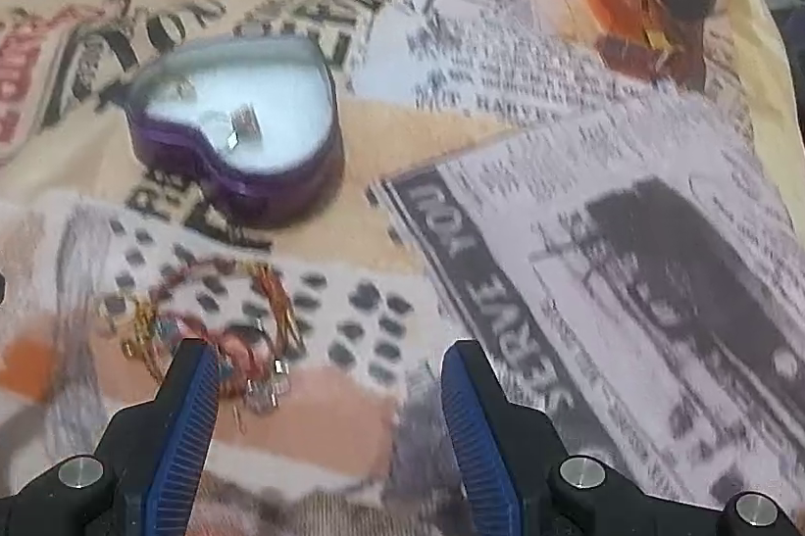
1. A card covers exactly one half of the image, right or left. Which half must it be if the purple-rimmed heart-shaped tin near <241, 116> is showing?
right
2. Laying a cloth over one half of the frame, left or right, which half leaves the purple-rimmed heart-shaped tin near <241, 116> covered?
left
